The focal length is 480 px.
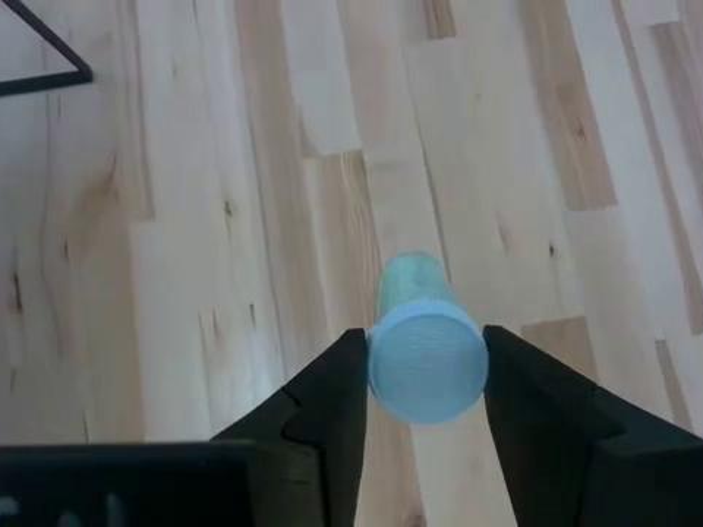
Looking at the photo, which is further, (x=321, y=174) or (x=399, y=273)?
(x=321, y=174)

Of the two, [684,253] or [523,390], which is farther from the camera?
[684,253]

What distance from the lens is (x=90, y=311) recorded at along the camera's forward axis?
34.0 centimetres

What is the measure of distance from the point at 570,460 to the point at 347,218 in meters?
0.287

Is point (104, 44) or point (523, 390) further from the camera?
point (104, 44)

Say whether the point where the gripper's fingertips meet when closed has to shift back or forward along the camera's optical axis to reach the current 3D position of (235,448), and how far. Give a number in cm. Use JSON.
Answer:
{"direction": "back", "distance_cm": 7.2}

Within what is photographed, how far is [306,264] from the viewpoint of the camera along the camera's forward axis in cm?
33.8

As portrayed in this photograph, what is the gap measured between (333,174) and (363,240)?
0.054 metres

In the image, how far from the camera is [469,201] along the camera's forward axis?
1.116 ft

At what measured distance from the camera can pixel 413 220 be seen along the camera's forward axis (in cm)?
34.0

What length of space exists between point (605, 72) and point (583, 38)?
3.2cm

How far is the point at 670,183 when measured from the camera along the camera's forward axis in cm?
33.5

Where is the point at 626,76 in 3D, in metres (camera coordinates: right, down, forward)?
(0.211, -0.144, 0.351)

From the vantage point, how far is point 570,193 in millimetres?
337

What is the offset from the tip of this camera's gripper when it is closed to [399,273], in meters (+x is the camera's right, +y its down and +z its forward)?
(-0.002, -0.017, 0.031)

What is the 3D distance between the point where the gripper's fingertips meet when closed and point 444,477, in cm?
23.8

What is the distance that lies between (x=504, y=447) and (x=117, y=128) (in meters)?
0.368

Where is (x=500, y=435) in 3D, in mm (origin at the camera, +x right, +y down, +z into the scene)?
(29, 34, 90)

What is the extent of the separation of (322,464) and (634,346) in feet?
1.067

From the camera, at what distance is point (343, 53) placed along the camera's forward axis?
365mm

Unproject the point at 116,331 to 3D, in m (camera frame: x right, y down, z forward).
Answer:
(-0.162, 0.047, 0.336)

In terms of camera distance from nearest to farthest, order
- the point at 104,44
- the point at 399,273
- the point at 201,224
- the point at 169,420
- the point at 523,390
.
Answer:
the point at 523,390 → the point at 399,273 → the point at 169,420 → the point at 201,224 → the point at 104,44

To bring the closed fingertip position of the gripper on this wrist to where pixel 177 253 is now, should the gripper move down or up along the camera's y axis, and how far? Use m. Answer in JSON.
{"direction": "up", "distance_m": 0.027}

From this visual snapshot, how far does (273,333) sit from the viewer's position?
331 millimetres

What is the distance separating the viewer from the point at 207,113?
36.2cm

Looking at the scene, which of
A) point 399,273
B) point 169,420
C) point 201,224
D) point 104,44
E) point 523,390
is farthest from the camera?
point 104,44
